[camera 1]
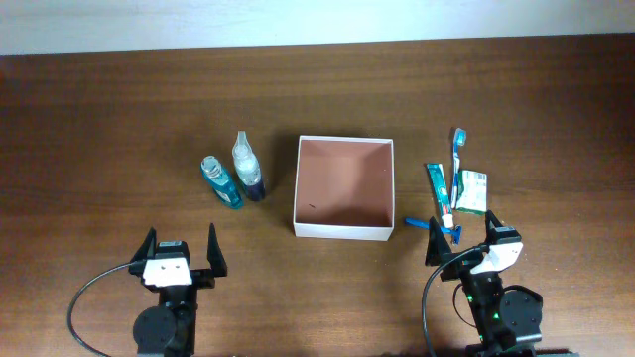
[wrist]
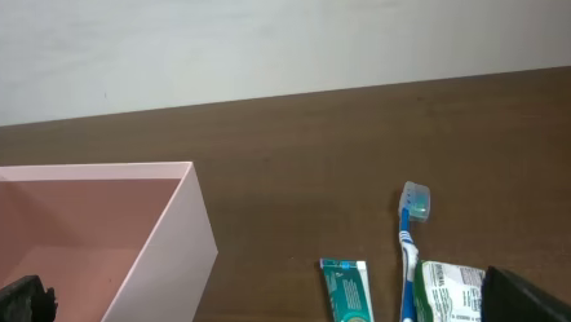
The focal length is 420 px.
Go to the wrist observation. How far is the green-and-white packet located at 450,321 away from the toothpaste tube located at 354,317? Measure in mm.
I'd say 55 mm.
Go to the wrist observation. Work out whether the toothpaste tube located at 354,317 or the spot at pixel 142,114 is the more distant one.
The spot at pixel 142,114 is deeper.
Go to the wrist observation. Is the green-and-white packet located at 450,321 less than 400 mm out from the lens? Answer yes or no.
Yes
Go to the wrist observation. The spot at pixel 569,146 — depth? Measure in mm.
That's 428 mm.
